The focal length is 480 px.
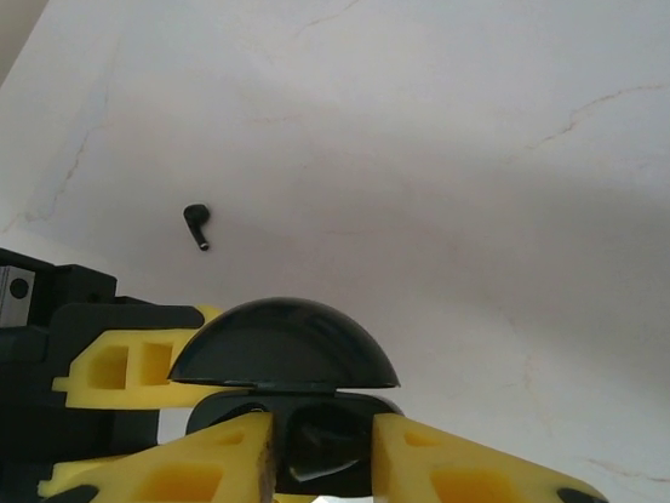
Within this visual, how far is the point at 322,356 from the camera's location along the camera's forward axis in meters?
0.085

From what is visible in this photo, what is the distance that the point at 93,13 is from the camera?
45.8 centimetres

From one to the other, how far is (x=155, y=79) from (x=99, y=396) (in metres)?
0.338

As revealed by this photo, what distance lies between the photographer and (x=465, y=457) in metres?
0.072

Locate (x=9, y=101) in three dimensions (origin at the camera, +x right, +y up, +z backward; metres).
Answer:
(-0.344, 0.159, -0.487)

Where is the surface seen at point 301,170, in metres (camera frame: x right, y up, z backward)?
(-0.021, 0.050, -0.295)

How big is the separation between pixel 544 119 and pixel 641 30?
58 millimetres

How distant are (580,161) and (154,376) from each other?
0.207 metres

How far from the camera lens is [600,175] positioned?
0.221 meters

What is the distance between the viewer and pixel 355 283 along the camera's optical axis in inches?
10.15

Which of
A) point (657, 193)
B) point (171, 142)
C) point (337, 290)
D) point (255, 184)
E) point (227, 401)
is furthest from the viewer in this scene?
point (171, 142)

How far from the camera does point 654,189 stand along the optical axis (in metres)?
0.209

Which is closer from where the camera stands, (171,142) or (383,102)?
(383,102)

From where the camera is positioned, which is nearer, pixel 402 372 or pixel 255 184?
pixel 402 372

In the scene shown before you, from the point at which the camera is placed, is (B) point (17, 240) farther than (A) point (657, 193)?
Yes

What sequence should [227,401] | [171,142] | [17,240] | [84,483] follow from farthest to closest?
[17,240] > [171,142] > [227,401] > [84,483]

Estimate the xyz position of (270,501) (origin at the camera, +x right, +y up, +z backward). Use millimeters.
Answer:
(-13, -50, -92)

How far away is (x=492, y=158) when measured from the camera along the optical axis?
0.245m

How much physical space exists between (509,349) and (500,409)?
2.6 cm

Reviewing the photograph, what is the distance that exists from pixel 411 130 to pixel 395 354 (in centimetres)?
12.4

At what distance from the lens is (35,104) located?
0.460 m

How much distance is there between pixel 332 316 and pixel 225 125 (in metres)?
0.273

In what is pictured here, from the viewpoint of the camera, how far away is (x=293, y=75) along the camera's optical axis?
0.320 m
